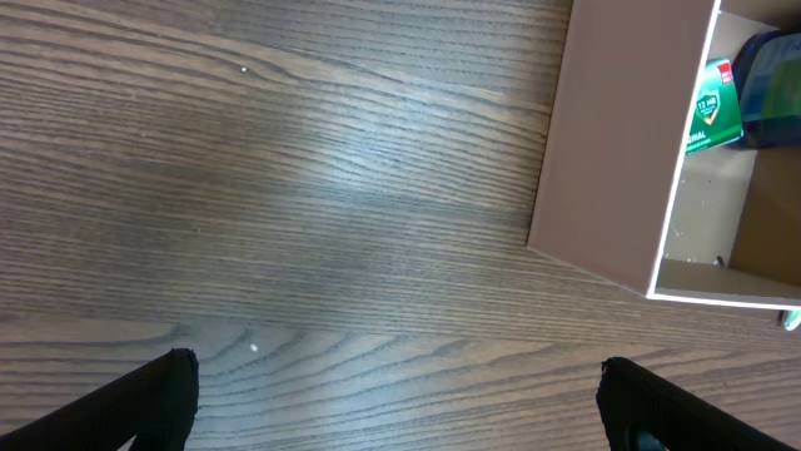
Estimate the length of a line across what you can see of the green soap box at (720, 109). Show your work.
True span ~ 5.4 cm
Endpoints: (713, 147), (729, 63)
Apparent span = sqrt((729 - 713)**2 + (147 - 63)**2) = 86 px
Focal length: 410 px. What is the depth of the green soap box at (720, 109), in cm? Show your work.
Depth = focal length * true span / apparent span = 410 * 5.4 / 86 = 25.7 cm
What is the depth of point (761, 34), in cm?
28.8
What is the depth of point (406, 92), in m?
0.241
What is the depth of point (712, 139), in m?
0.265
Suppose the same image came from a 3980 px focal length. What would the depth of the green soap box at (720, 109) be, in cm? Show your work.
Depth = focal length * true span / apparent span = 3980 * 5.4 / 86 = 249.9 cm
